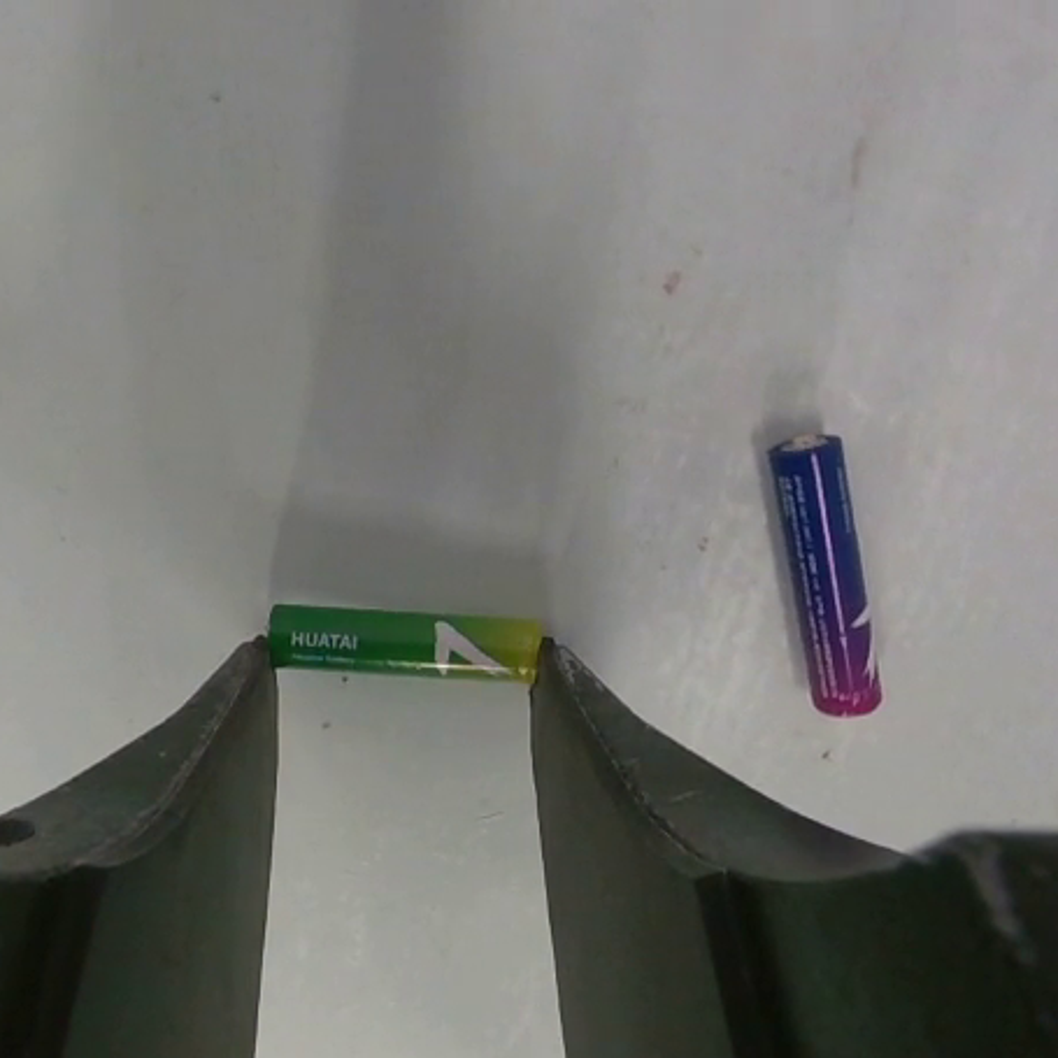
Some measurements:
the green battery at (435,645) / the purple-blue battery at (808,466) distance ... 6.3 cm
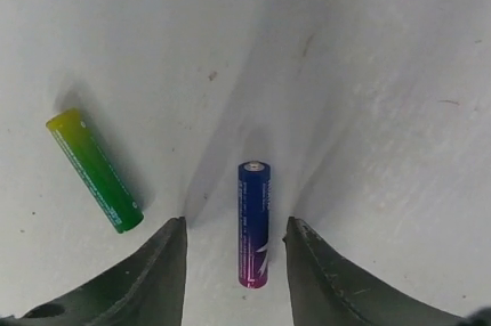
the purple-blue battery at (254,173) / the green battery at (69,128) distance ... 6.0 cm
